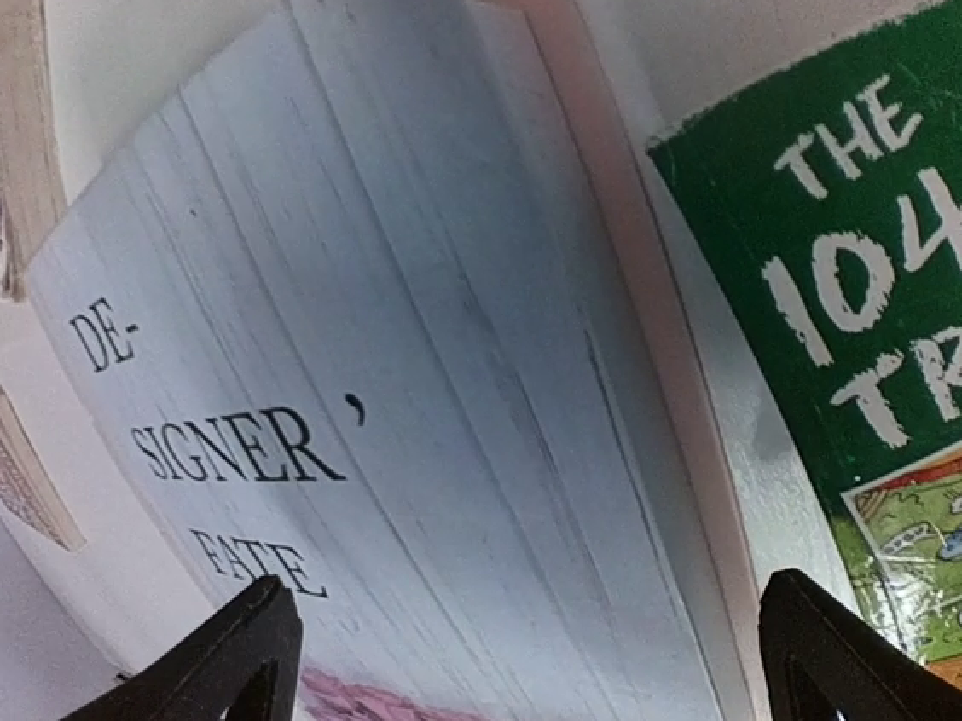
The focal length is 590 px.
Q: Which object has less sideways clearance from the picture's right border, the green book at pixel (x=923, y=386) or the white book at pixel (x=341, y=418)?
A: The green book.
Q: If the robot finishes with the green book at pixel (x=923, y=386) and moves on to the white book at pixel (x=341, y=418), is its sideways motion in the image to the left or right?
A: Left.
